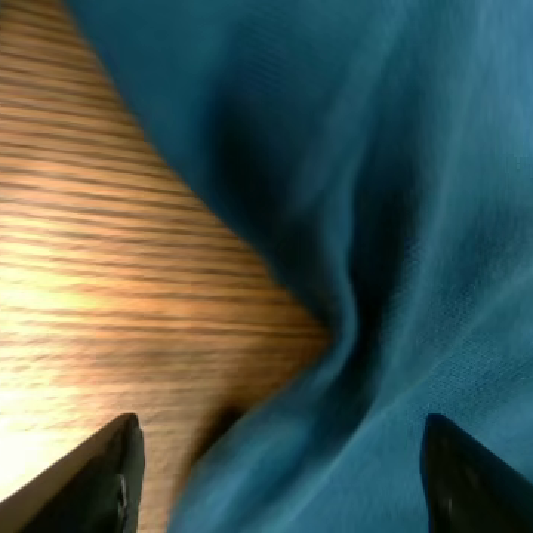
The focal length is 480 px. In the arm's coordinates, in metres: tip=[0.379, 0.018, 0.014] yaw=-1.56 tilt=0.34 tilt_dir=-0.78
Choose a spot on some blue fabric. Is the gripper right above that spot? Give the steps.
Blue fabric: at (474, 160)
Spot straight below the gripper: (254, 373)
Error right in the picture ~ 0.061 m
Error up in the picture ~ 0.054 m
Picture right, in the arm's axes = (cos(yaw), sin(yaw)) = (cos(-1.56), sin(-1.56)) = (0.011, -1.000)
Picture up, in the arm's axes = (-sin(yaw), cos(yaw)) = (1.000, 0.011)
Move = error right * picture right + error up * picture up = 0.061 * (0.011, -1.000) + 0.054 * (1.000, 0.011) = (0.055, -0.060) m
Target = tip + move = (0.379, 0.018) + (0.055, -0.060) = (0.434, -0.042) m
Distance to move = sqrt(0.055**2 + (-0.060)**2) = 0.081 m
Lined up (within 0.02 m)? 0.081 >= 0.02, so no
